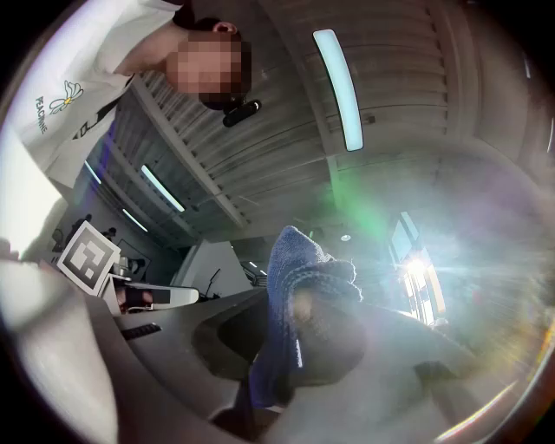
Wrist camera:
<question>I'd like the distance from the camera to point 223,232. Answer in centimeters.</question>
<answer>311.0 centimeters</answer>
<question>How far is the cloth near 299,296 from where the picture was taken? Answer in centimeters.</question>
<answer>8.6 centimeters</answer>
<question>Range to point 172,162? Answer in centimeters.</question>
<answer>189.8 centimeters</answer>
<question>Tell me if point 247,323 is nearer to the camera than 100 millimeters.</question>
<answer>Yes</answer>
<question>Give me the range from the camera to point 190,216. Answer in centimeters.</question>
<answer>299.1 centimeters</answer>
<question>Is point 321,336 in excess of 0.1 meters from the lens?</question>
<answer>No</answer>
